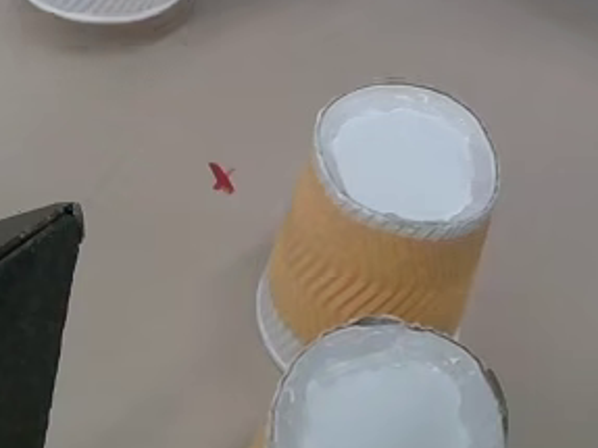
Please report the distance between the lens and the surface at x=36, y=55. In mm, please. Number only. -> 335
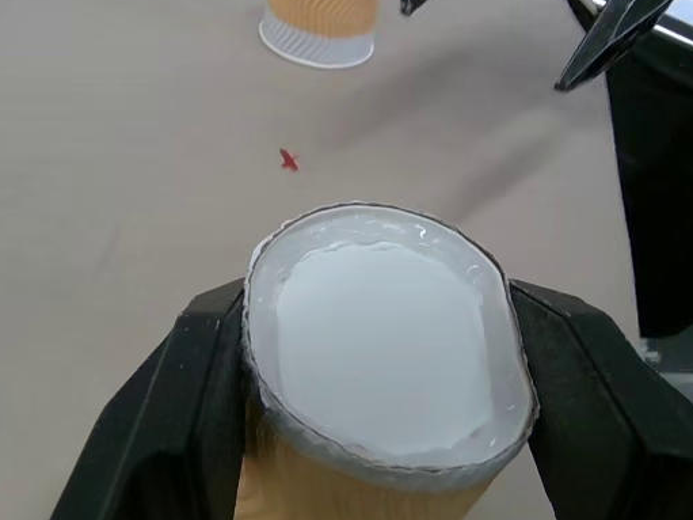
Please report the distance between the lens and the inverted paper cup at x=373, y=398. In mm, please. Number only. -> 80
